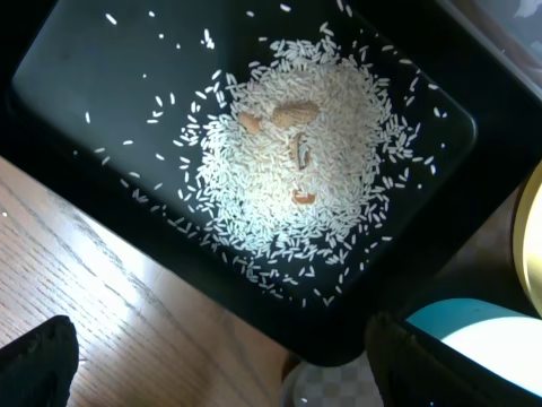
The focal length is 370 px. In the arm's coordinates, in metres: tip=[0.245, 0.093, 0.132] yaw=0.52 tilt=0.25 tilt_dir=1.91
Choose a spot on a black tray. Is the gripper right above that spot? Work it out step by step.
Black tray: at (82, 68)
Where the gripper would land: (208, 209)
Error right in the picture ≈ -0.074 m
Error up in the picture ≈ 0.085 m
Picture right, in the arm's axes = (cos(yaw), sin(yaw)) = (cos(0.52), sin(0.52)) = (0.868, 0.497)
Picture up, in the arm's axes = (-sin(yaw), cos(yaw)) = (-0.497, 0.868)
Move = error right × picture right + error up × picture up = -0.074 × (0.868, 0.497) + 0.085 × (-0.497, 0.868) = (-0.106, 0.037) m
New position = tip + move = (0.245, 0.093) + (-0.106, 0.037) = (0.139, 0.130) m
Distance to move = √((-0.106)² + 0.037²) = 0.112 m
Lined up (within 0.02 m)? 0.112 ≥ 0.02, so no
